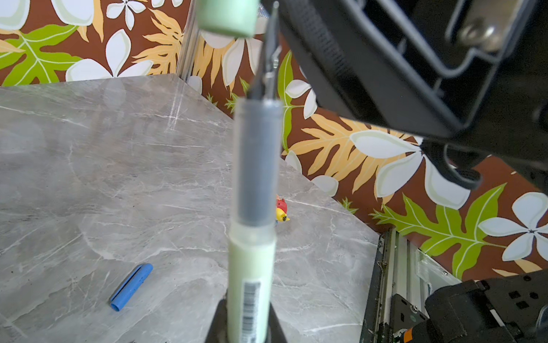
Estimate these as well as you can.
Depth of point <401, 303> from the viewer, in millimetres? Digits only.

470

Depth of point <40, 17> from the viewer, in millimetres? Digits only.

387

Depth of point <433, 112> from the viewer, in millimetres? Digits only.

73

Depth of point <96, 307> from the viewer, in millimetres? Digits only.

244

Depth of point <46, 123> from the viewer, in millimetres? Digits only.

374

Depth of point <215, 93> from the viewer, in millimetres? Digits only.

760

